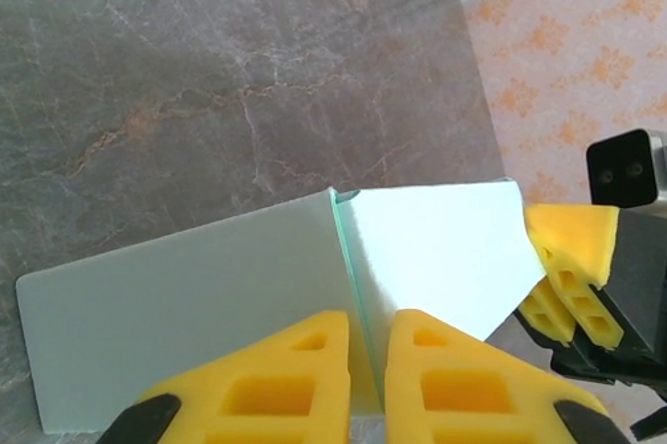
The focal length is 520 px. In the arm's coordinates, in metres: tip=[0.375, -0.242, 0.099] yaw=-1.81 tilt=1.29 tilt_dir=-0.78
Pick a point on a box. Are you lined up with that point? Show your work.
Box: pixel (206, 293)
Where the gripper would land if lowered vertically: (144, 363)
Error right in the picture: about -0.007 m (measured parallel to the ground, though from here the point appears right of the landing spot)
Error up in the picture: about 0.012 m
Picture right, in the arm's axes = (cos(yaw), sin(yaw)) = (cos(-1.81), sin(-1.81)) = (-0.237, -0.972)
Picture up, in the arm's axes = (-sin(yaw), cos(yaw)) = (0.972, -0.237)
Move = error right * picture right + error up * picture up = -0.007 * (-0.237, -0.972) + 0.012 * (0.972, -0.237) = (0.013, 0.004) m
Target = tip + move = (0.375, -0.242) + (0.013, 0.004) = (0.388, -0.238) m
Length of the move = sqrt(0.013^2 + 0.004^2) = 0.014 m
Lined up (within 0.02 m)? 0.014 < 0.02, so yes
